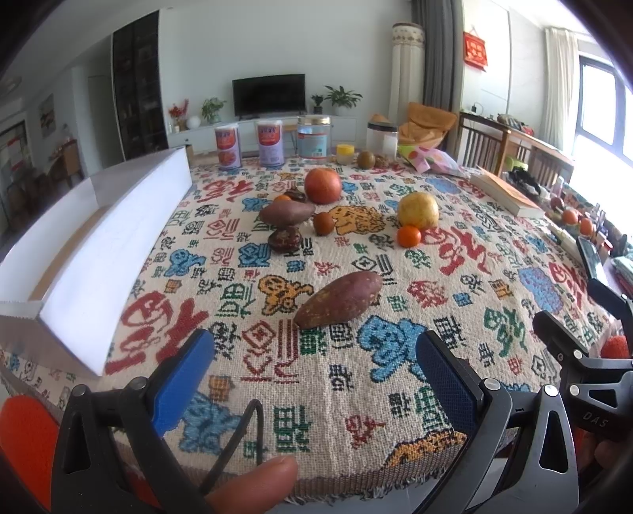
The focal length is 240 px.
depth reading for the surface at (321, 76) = 90.2 in
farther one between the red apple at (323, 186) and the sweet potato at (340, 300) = The red apple
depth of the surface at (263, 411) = 6.3 in
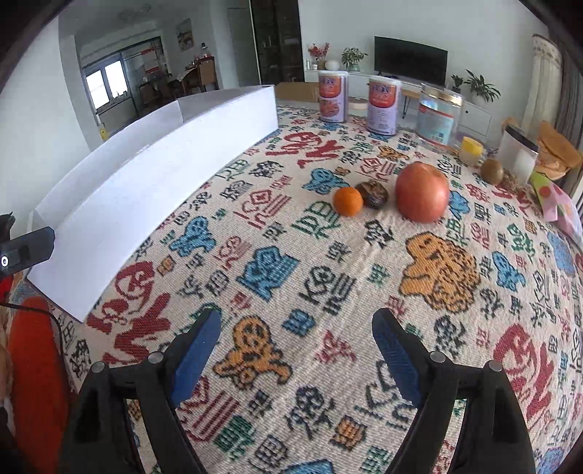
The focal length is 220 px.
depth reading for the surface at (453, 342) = 5.5 in
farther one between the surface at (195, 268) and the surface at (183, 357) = The surface at (195, 268)
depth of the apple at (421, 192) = 7.7 in
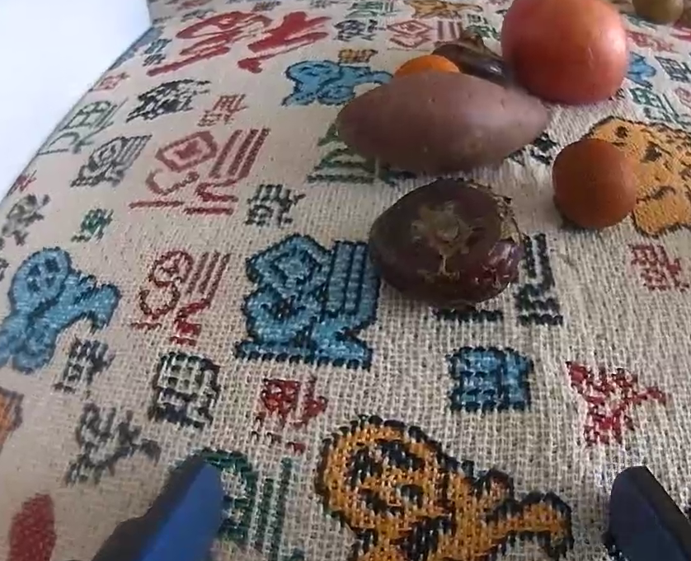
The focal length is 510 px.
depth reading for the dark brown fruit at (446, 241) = 5.3 in
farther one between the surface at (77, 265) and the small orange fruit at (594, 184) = The surface at (77, 265)
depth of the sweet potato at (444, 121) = 6.6 in
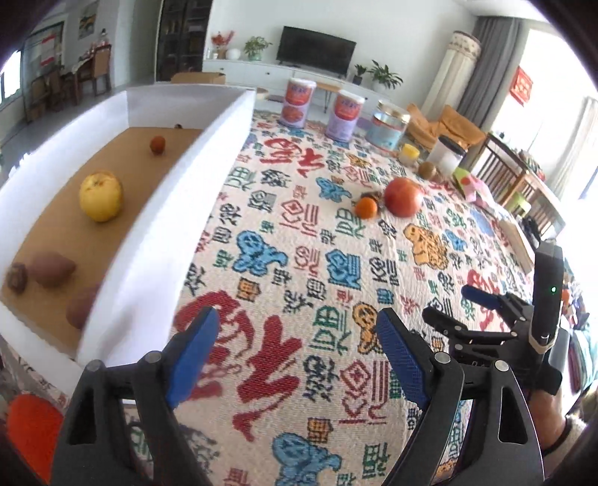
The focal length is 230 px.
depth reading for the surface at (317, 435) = 5.7 in
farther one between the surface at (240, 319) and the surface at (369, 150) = The surface at (369, 150)
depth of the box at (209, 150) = 8.2 in
